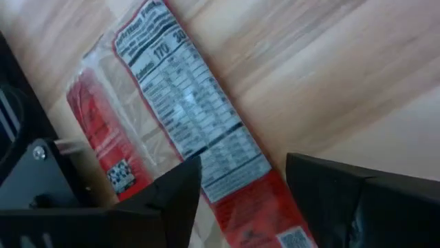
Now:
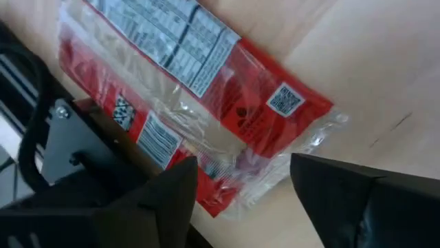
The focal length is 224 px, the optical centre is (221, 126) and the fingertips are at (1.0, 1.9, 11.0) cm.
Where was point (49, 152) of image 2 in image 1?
[4, 189]
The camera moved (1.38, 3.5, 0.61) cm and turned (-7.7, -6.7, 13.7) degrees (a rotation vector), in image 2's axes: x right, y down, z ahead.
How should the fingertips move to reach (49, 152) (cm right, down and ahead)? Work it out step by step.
In image 1: (4, 189)
Lens distortion: small
With the camera's turn undone = (4, 189) rotated by (7.7, 6.7, -13.7) degrees = (71, 194)
Disparity in y = 194 - 152 = 42 px
Pixels from centre = 194 - 126 = 68 px
Depth = (focal length * move down - pixels from centre * move ahead) / disparity = (224 * 3.5 - 68 * 0.61) / 42 = (784 - 41.48) / 42 = 742.52 / 42 = 17.7 cm
Right of the camera ≈ -13.9 cm
Down from the camera ≈ 2.1 cm
From the fingertips = (right, down, depth) - fingertips = (-13.9, 2.1, 17.7) - (1.0, 1.9, 11.0) = (-14.9, 0.2, 6.7) cm
Would the fingertips close on that exact spot? no
